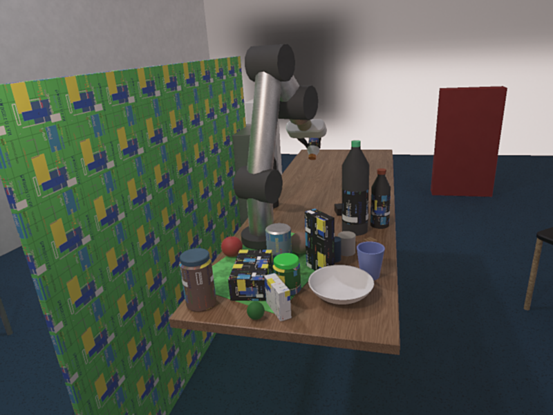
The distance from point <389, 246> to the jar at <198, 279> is 0.6 metres.
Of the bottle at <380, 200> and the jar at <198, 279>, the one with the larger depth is the bottle.
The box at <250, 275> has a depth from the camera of 1.1 metres.
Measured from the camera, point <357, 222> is 1.4 metres away.
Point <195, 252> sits 1.0 metres from the camera.
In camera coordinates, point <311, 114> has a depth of 1.3 metres.
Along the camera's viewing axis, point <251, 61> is 1.2 metres out.
